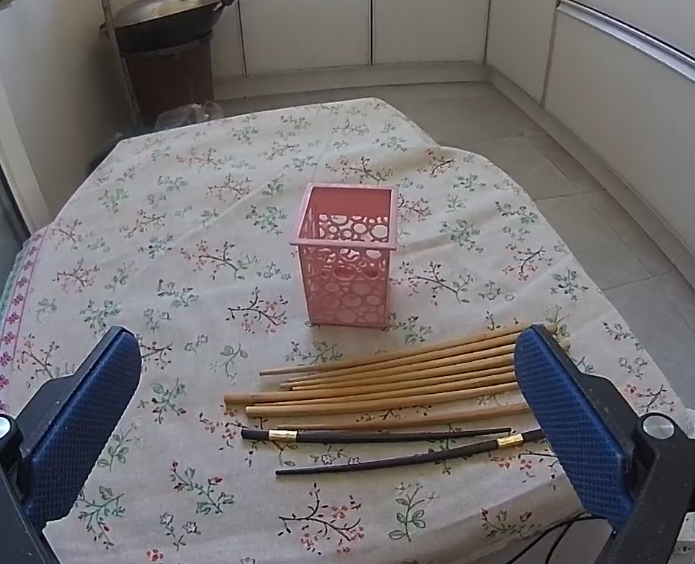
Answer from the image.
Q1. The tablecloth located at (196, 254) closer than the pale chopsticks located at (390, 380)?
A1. No.

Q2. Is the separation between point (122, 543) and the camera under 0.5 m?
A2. Yes.

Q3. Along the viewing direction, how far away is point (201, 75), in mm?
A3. 1058 mm or so.

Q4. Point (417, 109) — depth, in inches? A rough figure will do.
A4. 52 in or so.

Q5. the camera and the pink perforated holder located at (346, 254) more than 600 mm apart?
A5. No.

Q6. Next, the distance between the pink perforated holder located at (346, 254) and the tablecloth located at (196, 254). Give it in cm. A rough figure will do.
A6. Best guess: 20 cm.

